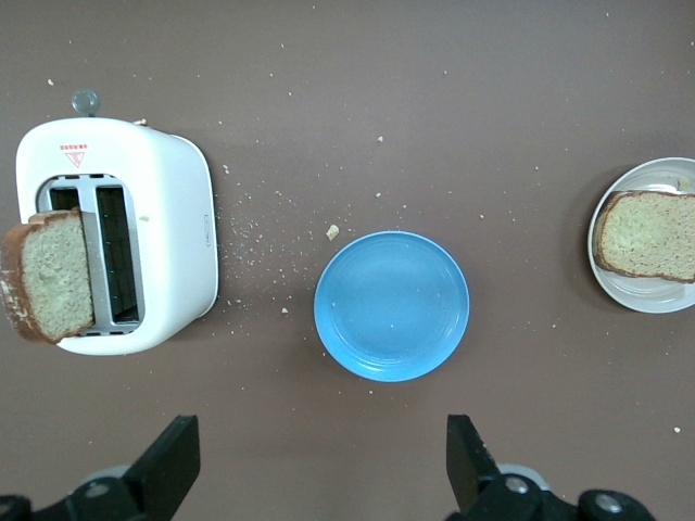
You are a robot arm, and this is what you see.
the depth move for the toaster to reach the blue plate at pixel (392, 292), relative to the camera, is farther
Compared with the toaster, the blue plate at pixel (392, 292) sits to the right in the photo.
In this shot, the vertical image direction of the blue plate at pixel (392, 292) with respect to the toaster is down.
